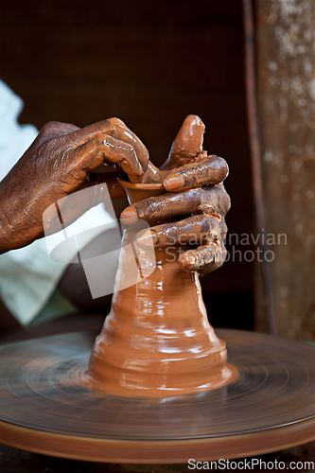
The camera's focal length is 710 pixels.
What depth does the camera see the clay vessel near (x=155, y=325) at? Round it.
79 centimeters
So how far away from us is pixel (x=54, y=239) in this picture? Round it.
83 centimeters
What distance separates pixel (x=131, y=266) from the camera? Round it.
81 centimeters
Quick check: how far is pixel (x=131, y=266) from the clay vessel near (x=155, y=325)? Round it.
8 centimeters
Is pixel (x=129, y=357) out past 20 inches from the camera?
Yes
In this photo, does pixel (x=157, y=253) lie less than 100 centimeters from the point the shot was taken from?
Yes
